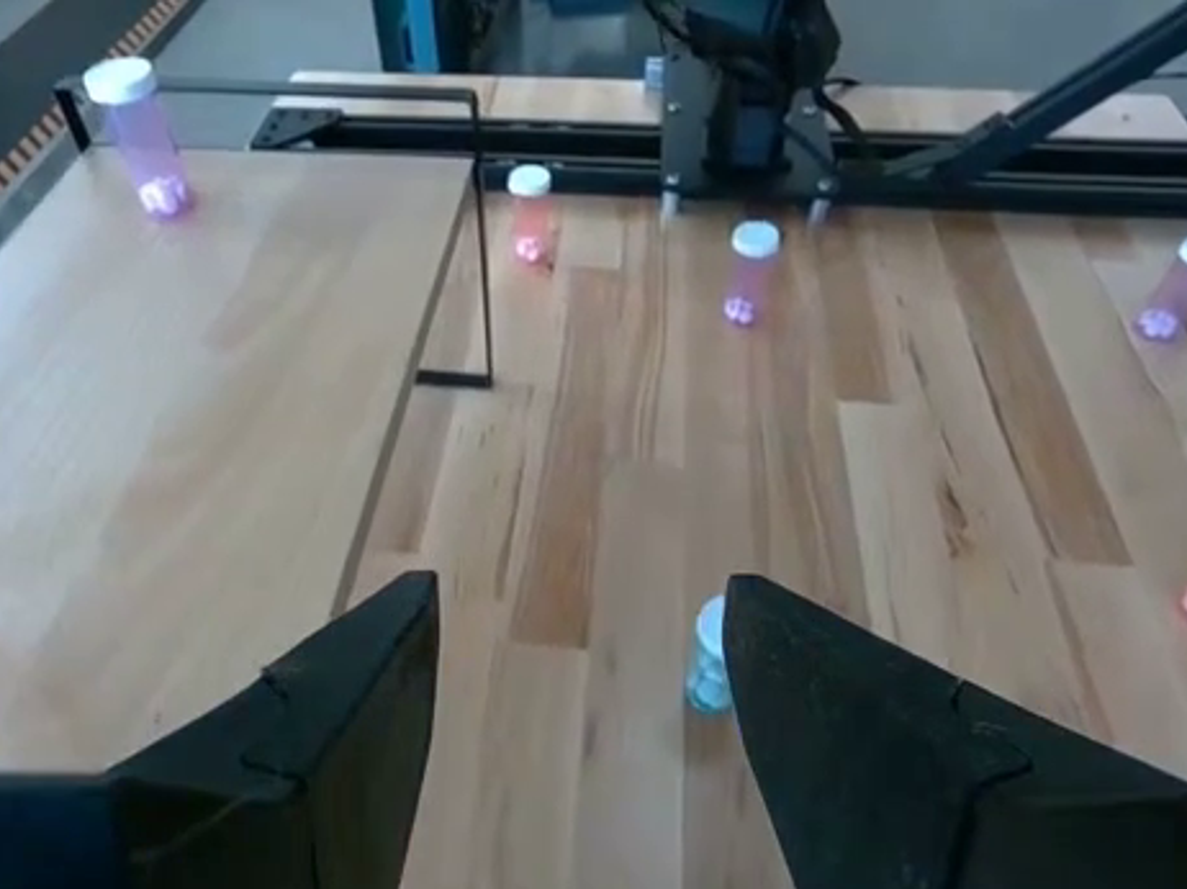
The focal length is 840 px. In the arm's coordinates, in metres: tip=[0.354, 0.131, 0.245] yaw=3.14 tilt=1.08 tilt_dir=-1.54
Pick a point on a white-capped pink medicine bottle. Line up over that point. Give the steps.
White-capped pink medicine bottle: at (119, 80)
Where the gripper would land: below the image
Gap right in the image ≈ -0.174 m
Gap up in the image ≈ 0.277 m
Image right, in the arm's axes = (cos(yaw), sin(yaw)) = (cos(3.14), sin(3.14)) = (-1.000, 0.002)
Image up, in the arm's axes = (-sin(yaw), cos(yaw)) = (-0.002, -1.000)
Move = gap right × image right + gap up × image up = -0.174 × (-1.000, 0.002) + 0.277 × (-0.002, -1.000) = (0.173, -0.277) m
Goal = tip + move = (0.354, 0.131) + (0.173, -0.277) = (0.527, -0.146) m
Distance to move = √(0.173² + (-0.277)²) = 0.327 m
Lined up before moving (within 0.02 m)? 0.327 ≥ 0.02, so no
